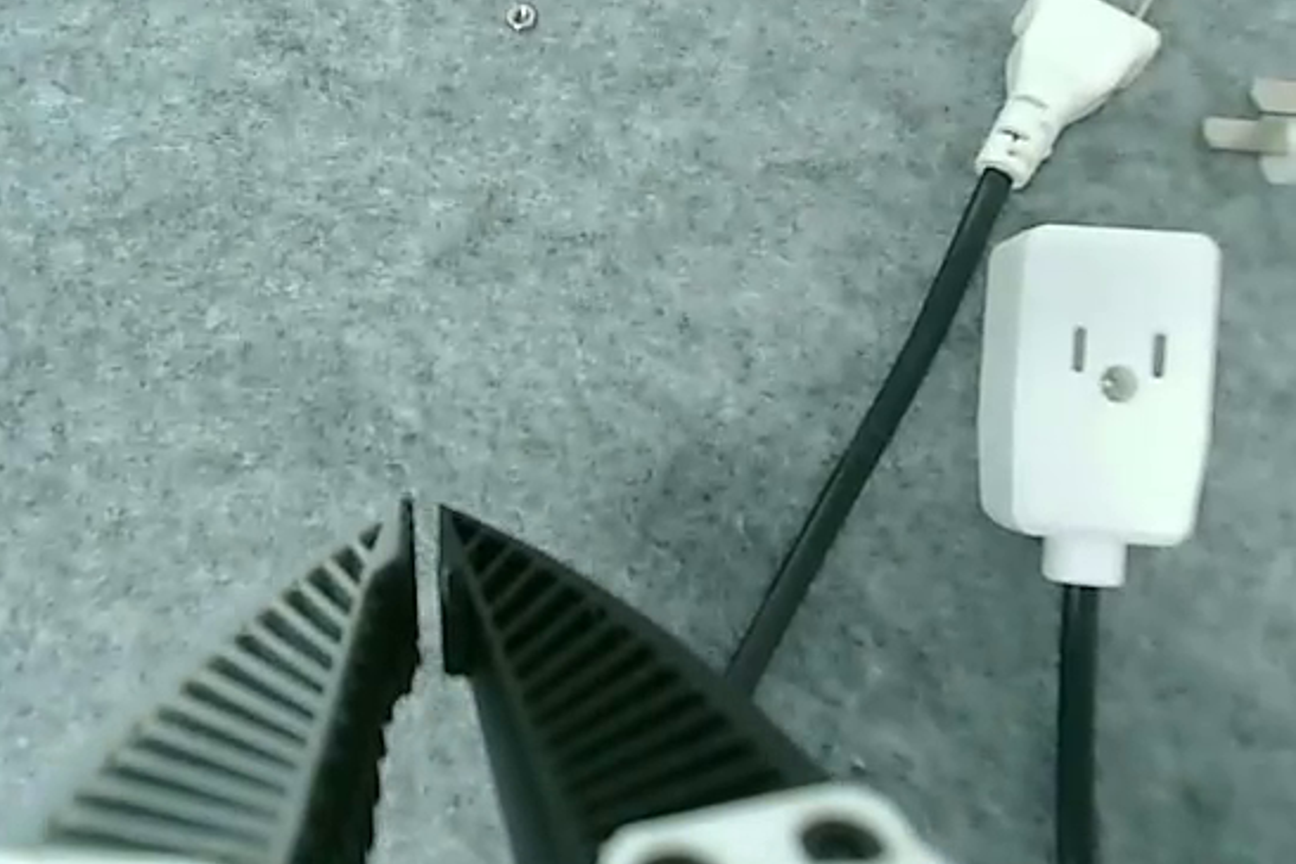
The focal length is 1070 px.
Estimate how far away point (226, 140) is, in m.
0.21
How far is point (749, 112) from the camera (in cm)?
20.3
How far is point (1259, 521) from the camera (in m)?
0.18
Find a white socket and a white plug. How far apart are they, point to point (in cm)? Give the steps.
White socket: at (1100, 377), depth: about 16.6 cm
White plug: at (1072, 46), depth: about 19.0 cm
Offset in the image plane: about 5.9 cm
Depth offset = 19.0 - 16.6 = 2.4 cm
Distance = sqrt(offset in the image plane^2 + depth offset^2) = sqrt(5.9^2 + 2.4^2) = 6.4 cm
